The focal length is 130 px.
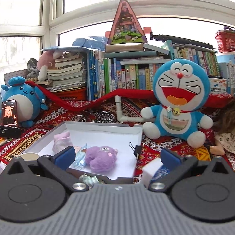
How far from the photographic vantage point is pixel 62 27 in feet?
2.26

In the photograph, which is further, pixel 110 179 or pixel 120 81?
pixel 120 81

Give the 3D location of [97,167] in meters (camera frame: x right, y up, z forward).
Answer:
(-0.043, -0.107, 0.275)

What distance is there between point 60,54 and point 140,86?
39.2 cm

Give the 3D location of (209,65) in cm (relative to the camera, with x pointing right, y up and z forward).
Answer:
(40.0, 22.2, 45.2)

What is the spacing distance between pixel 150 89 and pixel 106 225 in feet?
1.81

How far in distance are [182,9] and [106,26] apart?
44.2 cm

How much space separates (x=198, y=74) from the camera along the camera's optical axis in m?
0.29

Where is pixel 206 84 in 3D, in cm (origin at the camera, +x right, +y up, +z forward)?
(23.2, 8.4, 28.9)

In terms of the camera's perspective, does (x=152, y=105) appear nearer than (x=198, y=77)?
No

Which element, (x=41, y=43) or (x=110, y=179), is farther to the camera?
(x=41, y=43)

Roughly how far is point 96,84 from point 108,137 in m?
0.24

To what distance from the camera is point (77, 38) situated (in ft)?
2.31

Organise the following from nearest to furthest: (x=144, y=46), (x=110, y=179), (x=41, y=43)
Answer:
(x=110, y=179) → (x=144, y=46) → (x=41, y=43)

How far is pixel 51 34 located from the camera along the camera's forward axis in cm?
73.0

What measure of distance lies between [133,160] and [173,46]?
46.7 cm

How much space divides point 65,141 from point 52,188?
12.29 inches

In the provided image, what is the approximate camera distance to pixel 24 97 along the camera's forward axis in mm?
494

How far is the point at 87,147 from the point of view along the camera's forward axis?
377mm

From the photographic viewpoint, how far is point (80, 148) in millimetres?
359

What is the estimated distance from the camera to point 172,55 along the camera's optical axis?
18.40 inches

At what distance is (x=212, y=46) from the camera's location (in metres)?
0.43

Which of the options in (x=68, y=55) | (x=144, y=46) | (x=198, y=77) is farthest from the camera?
(x=68, y=55)
